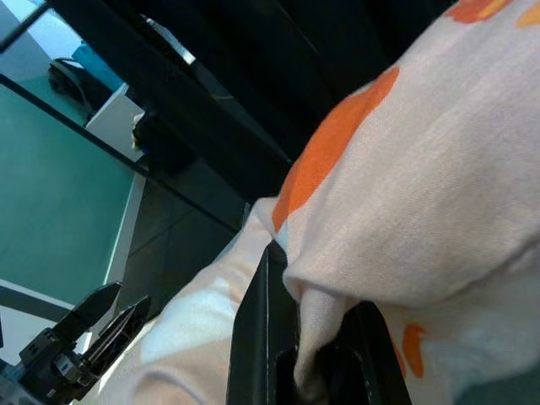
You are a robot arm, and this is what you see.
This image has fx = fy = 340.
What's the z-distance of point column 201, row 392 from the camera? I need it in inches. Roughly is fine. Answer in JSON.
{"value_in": 4}
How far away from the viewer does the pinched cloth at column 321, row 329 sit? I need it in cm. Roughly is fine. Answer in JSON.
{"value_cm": 6}
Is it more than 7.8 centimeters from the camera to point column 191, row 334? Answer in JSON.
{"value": true}
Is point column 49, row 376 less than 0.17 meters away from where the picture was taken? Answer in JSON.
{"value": false}
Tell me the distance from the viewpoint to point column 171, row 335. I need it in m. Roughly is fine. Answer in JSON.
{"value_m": 0.11}
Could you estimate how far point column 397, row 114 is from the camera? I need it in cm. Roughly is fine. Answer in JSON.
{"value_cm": 7}
